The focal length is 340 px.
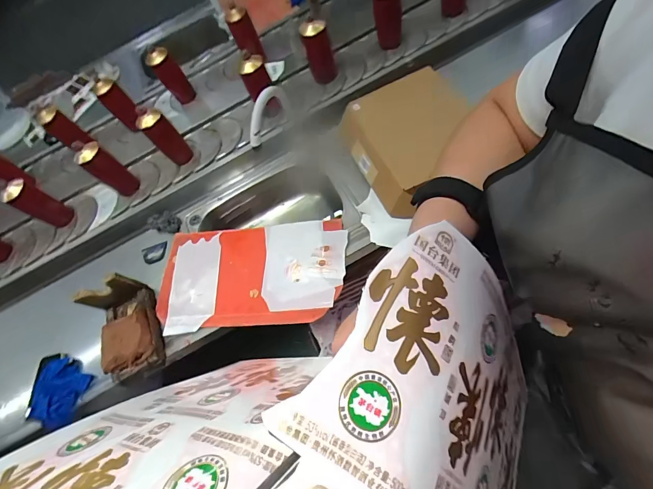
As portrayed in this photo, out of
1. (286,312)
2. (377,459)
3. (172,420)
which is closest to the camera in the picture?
(377,459)

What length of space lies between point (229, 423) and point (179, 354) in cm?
71.1

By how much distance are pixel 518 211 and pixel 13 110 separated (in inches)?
72.67

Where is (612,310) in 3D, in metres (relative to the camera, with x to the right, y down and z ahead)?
(0.151, 0.035, 0.179)

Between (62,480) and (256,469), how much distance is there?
0.132 meters

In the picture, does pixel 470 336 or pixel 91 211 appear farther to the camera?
pixel 91 211

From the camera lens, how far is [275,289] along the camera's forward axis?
833mm

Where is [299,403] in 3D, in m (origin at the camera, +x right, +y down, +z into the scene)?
(-0.014, 0.085, 0.181)

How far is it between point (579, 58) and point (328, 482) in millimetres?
299

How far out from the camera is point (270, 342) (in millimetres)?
1023

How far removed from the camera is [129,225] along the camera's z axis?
1.046 m

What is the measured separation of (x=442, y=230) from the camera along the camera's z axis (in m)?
0.228

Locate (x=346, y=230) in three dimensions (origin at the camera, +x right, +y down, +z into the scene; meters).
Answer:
(0.051, -0.036, 0.870)

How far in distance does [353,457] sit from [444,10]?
157.9cm

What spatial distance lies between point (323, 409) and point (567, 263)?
161 mm

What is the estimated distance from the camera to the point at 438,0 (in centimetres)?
137.6

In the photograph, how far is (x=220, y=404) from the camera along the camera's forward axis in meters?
0.260

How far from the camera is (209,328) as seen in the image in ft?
2.718

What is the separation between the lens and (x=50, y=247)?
3.540 ft

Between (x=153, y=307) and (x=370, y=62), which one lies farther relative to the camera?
(x=370, y=62)

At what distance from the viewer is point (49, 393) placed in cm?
81.4

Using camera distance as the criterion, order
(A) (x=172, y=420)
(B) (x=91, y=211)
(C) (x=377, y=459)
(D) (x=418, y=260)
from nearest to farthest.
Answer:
(C) (x=377, y=459), (D) (x=418, y=260), (A) (x=172, y=420), (B) (x=91, y=211)

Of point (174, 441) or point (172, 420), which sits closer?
point (174, 441)
